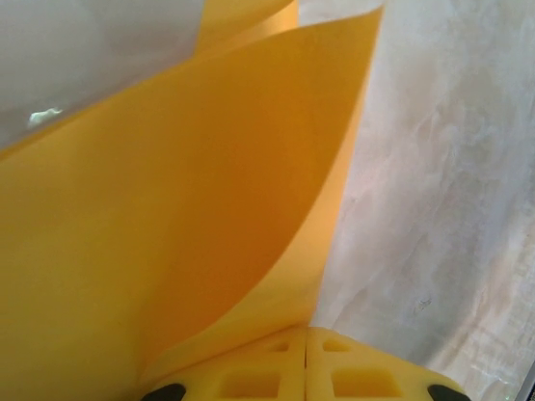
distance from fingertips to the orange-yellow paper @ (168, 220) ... 1.9 inches
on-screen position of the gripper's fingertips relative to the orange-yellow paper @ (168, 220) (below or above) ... below
